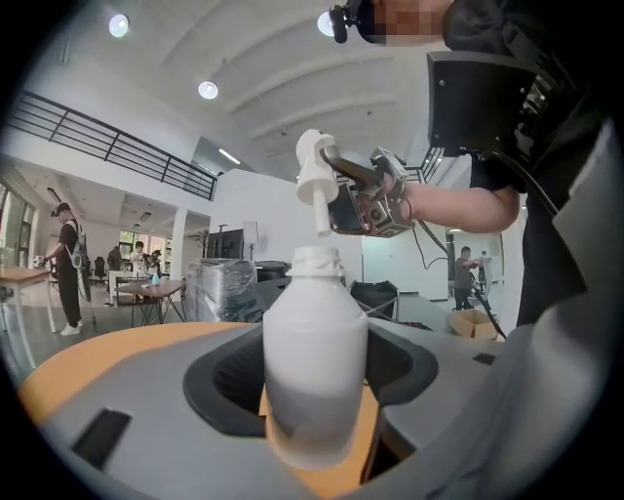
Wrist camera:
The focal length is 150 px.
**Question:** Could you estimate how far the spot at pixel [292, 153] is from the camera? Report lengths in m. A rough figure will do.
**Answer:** Roughly 6.9 m.

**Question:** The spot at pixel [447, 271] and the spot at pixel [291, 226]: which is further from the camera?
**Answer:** The more distant is the spot at pixel [447, 271].

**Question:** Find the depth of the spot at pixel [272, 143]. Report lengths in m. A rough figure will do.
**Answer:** About 6.1 m from the camera.

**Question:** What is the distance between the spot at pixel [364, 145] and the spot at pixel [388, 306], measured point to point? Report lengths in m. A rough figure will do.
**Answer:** About 7.2 m apart.

